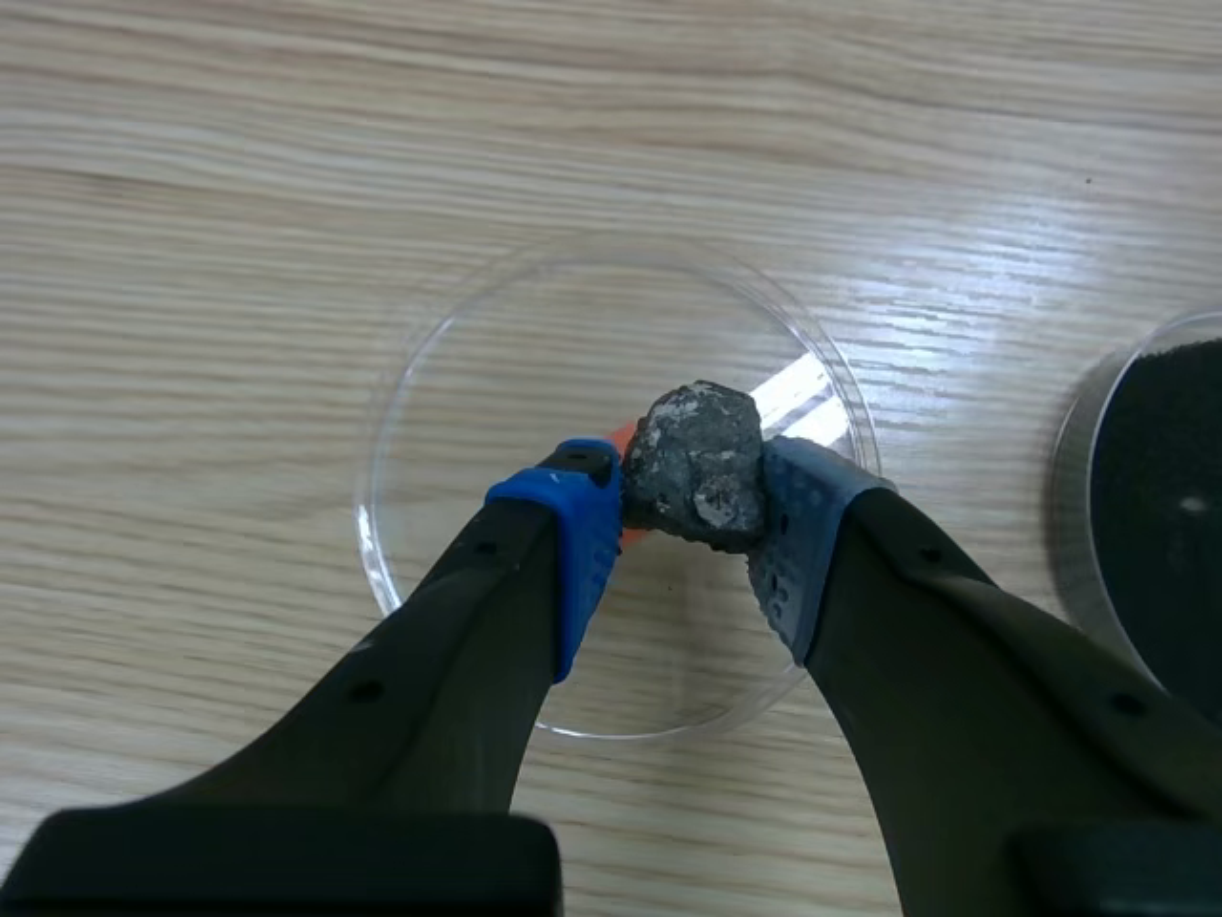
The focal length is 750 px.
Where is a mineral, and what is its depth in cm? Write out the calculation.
Location: (697, 465)
Edge pixels: (694, 383), (694, 541)
Apparent size = 541 - 383 = 158 px
Actual size ~ 2.9 cm
Depth = focal length * actual size / apparent size = 750 * 2.9 / 158 = 13.8 cm
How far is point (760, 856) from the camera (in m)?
0.131
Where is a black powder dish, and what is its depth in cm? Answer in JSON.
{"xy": [1156, 518], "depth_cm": 13.7}
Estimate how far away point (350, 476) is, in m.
0.144
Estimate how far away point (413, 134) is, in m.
0.156
